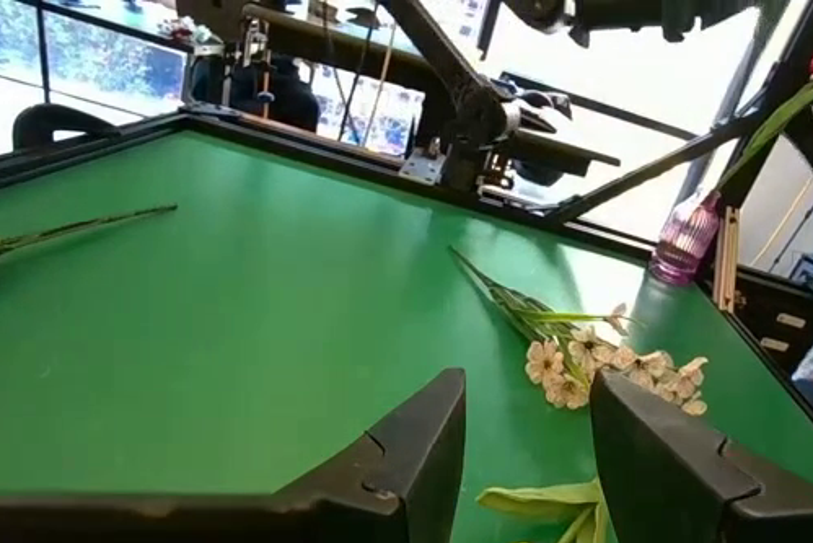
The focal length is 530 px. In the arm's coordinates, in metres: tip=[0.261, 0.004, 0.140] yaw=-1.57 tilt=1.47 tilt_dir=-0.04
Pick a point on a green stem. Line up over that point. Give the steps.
Green stem: at (567, 538)
Going straight down, the gripper lands: below the image
Error right in the image ≈ 0.084 m
Error up in the image ≈ 0.107 m
Image right, in the arm's axes = (cos(yaw), sin(yaw)) = (cos(-1.57), sin(-1.57)) = (0.001, -1.000)
Image up, in the arm's axes = (-sin(yaw), cos(yaw)) = (1.000, 0.001)
Move = error right × image right + error up × image up = 0.084 × (0.001, -1.000) + 0.107 × (1.000, 0.001) = (0.107, -0.084) m
New position = tip + move = (0.261, 0.004) + (0.107, -0.084) = (0.368, -0.080) m
Length of the move = √(0.107² + (-0.084)²) = 0.136 m
Lined up before the move (within 0.02 m)? 0.136 ≥ 0.02, so no
